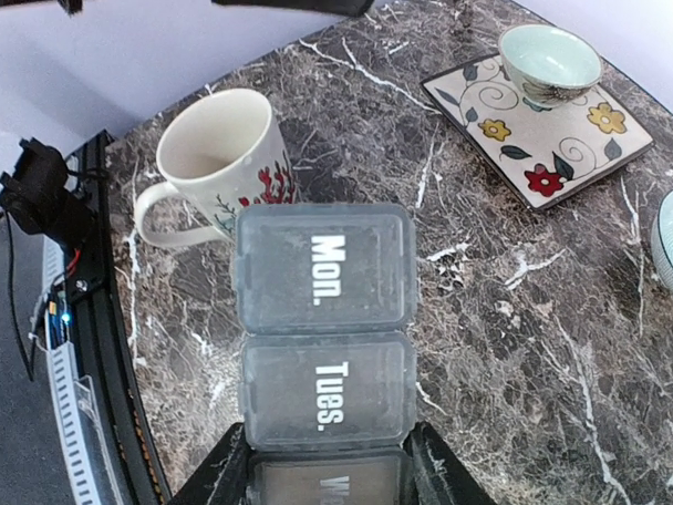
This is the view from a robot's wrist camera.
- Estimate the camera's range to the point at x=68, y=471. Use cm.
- 28.2 centimetres
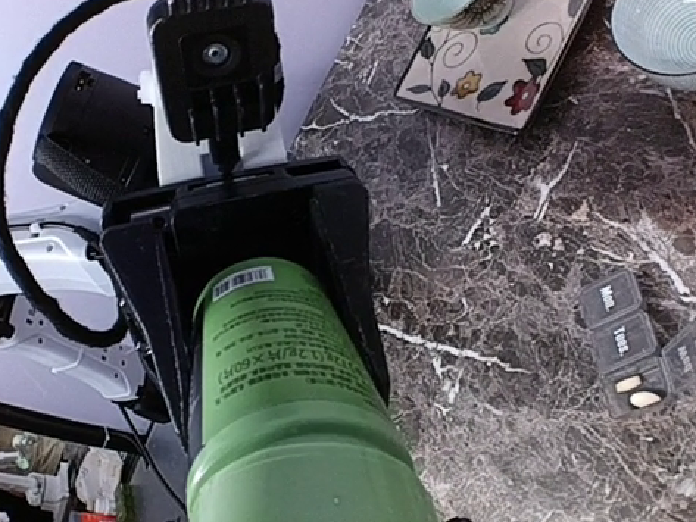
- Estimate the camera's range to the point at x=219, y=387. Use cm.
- 10.5 centimetres
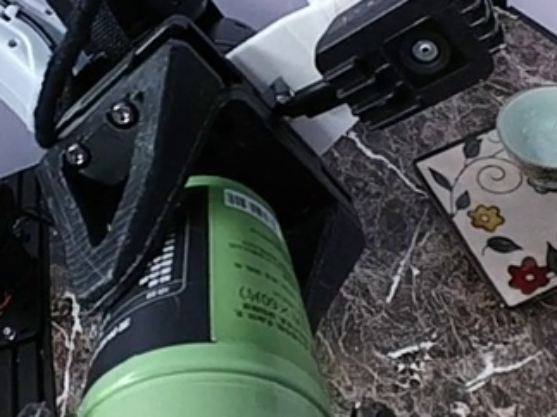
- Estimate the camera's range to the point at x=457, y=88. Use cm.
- 16.9 centimetres
